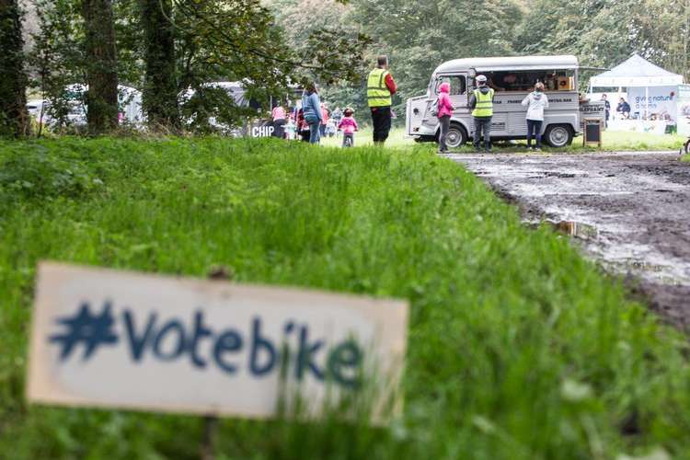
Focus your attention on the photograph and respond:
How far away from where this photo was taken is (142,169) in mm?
8938

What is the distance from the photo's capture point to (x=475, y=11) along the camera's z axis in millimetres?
60438

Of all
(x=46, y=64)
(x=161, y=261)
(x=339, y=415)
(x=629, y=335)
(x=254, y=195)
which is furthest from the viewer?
(x=46, y=64)

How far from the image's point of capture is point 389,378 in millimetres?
2152

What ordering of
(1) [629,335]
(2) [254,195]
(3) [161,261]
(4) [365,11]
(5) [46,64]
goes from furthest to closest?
(4) [365,11]
(5) [46,64]
(2) [254,195]
(3) [161,261]
(1) [629,335]

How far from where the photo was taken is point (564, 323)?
3.33m

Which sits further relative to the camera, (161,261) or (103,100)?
(103,100)

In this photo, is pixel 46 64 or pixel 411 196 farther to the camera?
pixel 46 64

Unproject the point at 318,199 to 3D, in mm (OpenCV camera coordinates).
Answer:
(-179, -211, 6293)

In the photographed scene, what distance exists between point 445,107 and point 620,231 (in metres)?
16.6

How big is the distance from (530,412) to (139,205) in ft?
13.6

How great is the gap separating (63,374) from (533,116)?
22331 millimetres

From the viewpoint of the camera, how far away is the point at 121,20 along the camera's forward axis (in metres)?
19.6

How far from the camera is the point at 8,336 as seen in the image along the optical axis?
9.61 feet

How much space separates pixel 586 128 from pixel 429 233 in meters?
20.8

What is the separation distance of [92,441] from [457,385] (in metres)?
1.02

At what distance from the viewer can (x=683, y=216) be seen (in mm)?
7957

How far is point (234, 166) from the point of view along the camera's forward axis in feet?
30.5

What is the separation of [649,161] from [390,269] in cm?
1380

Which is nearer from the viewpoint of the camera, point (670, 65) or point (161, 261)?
point (161, 261)

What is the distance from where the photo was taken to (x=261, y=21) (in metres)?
15.5

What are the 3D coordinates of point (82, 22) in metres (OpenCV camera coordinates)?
(-4.53, -3.58, 15.85)

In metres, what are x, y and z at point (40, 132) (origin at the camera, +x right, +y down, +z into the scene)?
(-4.86, -1.56, 14.65)
